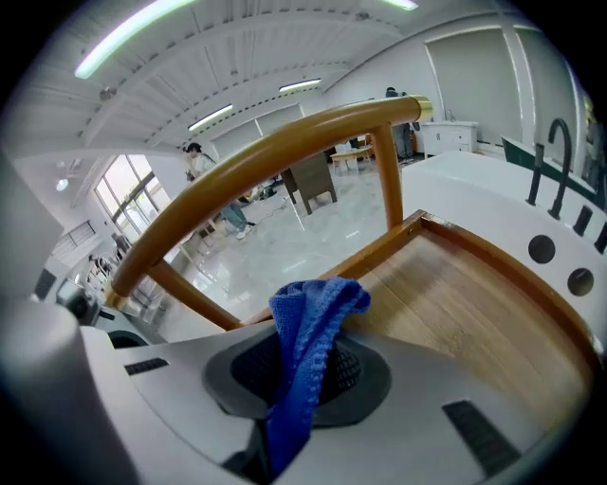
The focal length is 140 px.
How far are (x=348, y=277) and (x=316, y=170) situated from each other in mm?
1818

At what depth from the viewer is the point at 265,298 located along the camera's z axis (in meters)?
1.141

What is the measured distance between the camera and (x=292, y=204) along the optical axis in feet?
8.383

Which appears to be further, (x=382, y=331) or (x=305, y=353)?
(x=382, y=331)

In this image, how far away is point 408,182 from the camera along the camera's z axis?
60.0cm

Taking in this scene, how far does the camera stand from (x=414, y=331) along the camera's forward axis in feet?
0.266

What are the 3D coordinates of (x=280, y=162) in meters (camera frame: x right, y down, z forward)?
(-0.013, -0.060, 0.088)

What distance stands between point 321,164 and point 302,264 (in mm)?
1270

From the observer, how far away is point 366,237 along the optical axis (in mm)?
1199

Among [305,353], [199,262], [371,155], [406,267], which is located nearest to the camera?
[305,353]

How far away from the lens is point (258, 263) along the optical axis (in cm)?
155.6

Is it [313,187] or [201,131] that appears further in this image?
[201,131]

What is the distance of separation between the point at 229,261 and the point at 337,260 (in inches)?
58.33

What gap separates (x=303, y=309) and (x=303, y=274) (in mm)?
1107

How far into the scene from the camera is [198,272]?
2.049 m

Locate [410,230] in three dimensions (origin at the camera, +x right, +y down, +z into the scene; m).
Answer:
(0.122, -0.023, 0.137)

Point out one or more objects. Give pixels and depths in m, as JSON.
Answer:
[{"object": "blue cloth", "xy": [308, 317], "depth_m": 0.078}]

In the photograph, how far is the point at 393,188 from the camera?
0.407 feet
